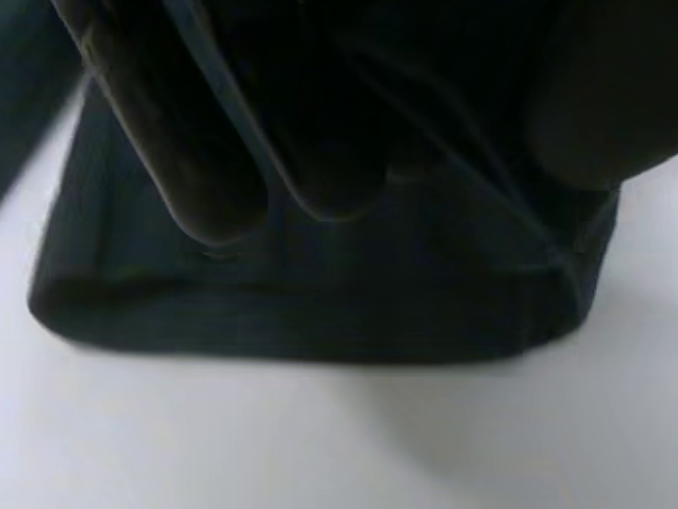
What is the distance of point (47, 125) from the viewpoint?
1.073ft

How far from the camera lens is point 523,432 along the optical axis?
212 millimetres

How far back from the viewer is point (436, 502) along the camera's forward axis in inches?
8.42

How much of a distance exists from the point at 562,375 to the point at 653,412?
2.7cm

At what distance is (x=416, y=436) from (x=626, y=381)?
0.062 metres

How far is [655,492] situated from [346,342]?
9.9 cm

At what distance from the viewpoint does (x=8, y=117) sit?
1.081ft

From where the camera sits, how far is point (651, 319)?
0.686 ft

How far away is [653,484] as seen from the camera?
195 mm

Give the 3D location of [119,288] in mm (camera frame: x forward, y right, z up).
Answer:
(263, -72, -11)

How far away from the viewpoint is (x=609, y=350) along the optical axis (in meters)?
0.211

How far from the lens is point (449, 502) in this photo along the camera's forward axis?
0.697ft

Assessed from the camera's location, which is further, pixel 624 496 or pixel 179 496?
pixel 179 496

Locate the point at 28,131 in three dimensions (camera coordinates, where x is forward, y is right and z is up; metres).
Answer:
(0.326, -0.126, 0.051)

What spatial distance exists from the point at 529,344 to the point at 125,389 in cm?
13.4

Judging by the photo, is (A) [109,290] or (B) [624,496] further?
(A) [109,290]

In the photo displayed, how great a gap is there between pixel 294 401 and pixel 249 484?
0.028 metres

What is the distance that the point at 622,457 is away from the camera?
0.200m

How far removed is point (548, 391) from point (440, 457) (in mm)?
36

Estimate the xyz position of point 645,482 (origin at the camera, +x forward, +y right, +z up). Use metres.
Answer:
(0.196, 0.081, -0.061)

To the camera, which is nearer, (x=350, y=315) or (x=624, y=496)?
(x=624, y=496)
